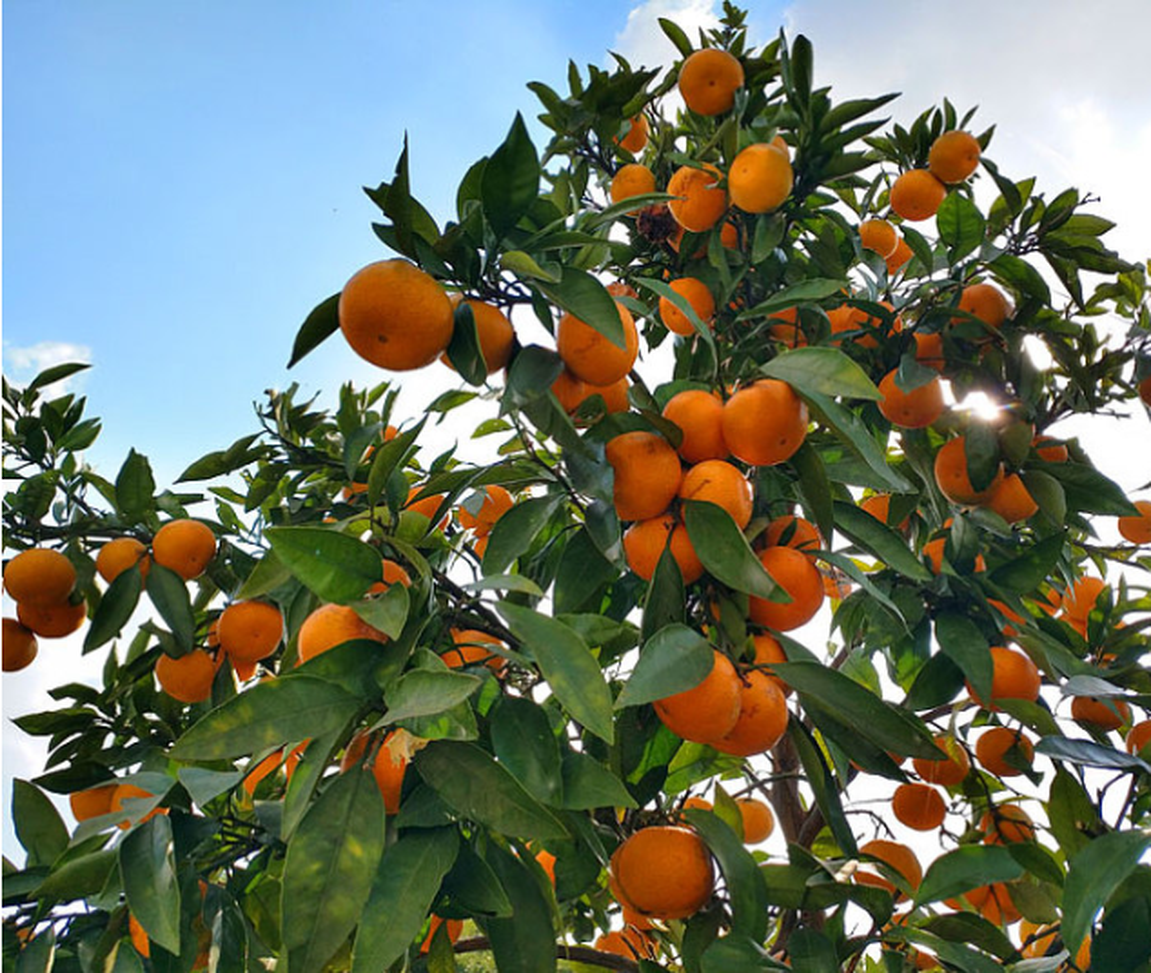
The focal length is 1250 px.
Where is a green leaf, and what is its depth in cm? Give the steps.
Position in the image: (267, 719)
Edges: (169, 752), (353, 696)
Size in pixels = sqrt((353 - 169)^2 + (752 - 696)^2) = 192 px
True size ≈ 9.3 cm
Depth = focal length * true size / size in pixels = 1250 * 9.3 / 192 = 60.5 cm
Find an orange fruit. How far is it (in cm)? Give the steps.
Position in the image: (396, 316)
Edges: (347, 282), (445, 349)
Size in pixels = sqrt((445 - 347)^2 + (349 - 282)^2) = 119 px
True size ≈ 6.4 cm
Depth = focal length * true size / size in pixels = 1250 * 6.4 / 119 = 67.2 cm
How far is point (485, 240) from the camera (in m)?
0.701
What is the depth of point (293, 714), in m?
0.611
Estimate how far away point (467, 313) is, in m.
0.701
